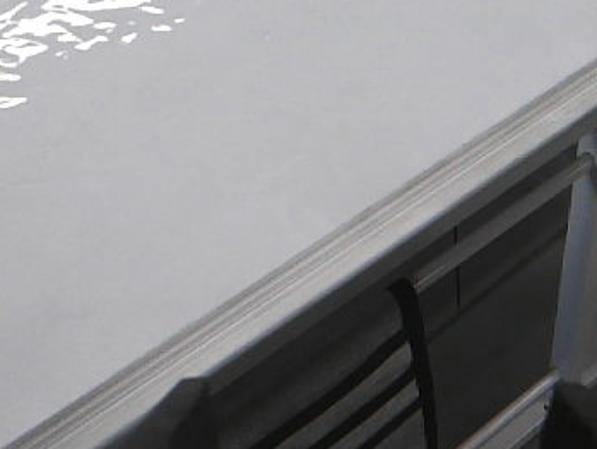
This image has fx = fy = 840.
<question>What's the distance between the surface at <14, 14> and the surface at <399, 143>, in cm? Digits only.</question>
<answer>13.9</answer>
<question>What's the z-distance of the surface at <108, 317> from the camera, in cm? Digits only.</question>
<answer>29.1</answer>
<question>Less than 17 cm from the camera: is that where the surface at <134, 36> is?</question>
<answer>No</answer>
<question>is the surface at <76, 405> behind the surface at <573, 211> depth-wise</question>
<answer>No</answer>
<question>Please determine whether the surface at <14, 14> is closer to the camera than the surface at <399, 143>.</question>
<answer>Yes</answer>
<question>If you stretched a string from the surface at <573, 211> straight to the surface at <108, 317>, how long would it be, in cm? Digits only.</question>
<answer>32.3</answer>
